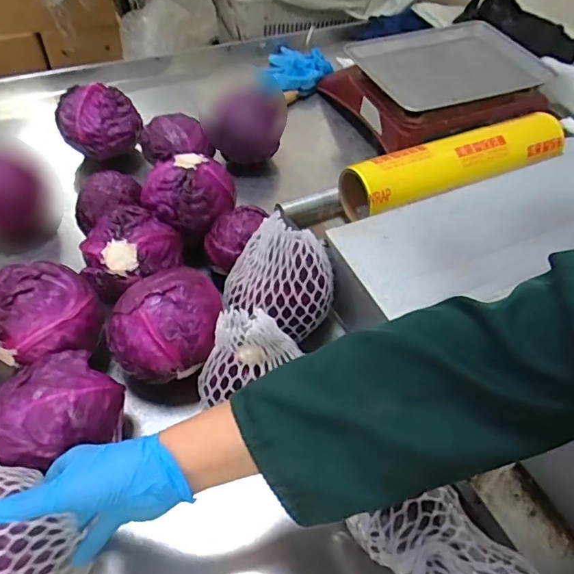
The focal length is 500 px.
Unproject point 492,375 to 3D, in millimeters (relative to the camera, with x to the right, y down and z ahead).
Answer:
(126, 54, 305)

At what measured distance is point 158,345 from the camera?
52.3 centimetres

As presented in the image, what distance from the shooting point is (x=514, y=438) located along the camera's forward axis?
30.8cm

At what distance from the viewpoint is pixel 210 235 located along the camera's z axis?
2.172 feet

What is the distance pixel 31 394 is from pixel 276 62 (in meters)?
0.924

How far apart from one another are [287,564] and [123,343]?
27.9cm

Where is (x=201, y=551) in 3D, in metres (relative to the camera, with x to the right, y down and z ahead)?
(-0.099, 0.307, 0.574)

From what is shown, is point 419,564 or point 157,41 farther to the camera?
point 157,41

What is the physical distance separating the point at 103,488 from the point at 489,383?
27.7 cm

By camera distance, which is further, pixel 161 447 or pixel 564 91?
pixel 564 91

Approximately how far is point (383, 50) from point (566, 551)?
90.0 cm

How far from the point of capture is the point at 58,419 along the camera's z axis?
443mm

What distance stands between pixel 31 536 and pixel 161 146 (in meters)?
0.574

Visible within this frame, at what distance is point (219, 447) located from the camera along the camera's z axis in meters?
0.363

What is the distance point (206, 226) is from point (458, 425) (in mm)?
463

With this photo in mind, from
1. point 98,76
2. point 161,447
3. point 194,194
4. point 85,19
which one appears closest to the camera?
point 161,447

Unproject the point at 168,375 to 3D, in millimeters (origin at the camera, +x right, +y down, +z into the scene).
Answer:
(-131, 99, 549)

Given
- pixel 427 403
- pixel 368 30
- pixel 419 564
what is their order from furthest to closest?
pixel 368 30
pixel 419 564
pixel 427 403

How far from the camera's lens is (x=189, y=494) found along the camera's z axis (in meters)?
0.366

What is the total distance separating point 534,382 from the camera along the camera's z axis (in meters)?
0.293

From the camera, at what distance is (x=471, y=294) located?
574 millimetres

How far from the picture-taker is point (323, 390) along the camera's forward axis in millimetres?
345

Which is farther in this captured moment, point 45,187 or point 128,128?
point 45,187
